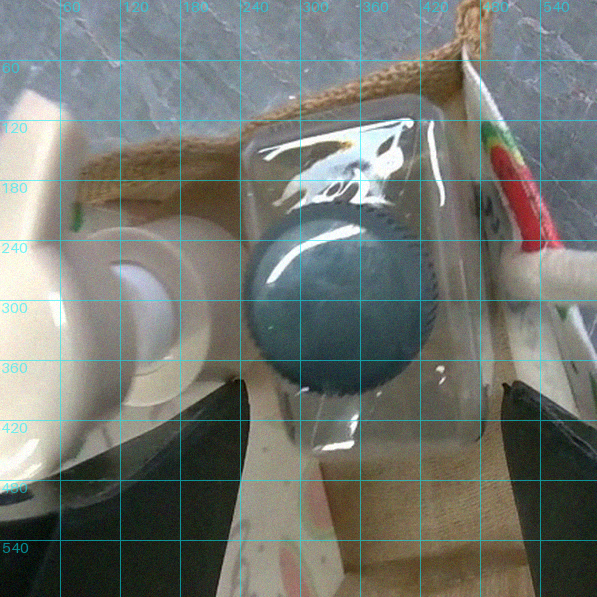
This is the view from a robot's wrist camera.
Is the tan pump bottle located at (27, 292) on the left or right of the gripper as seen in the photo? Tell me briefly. Left, I think.
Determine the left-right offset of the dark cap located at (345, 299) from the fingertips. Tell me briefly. Best guess: 0.4 centimetres to the left.
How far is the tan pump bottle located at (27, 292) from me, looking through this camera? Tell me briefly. It's 7.7 centimetres away.
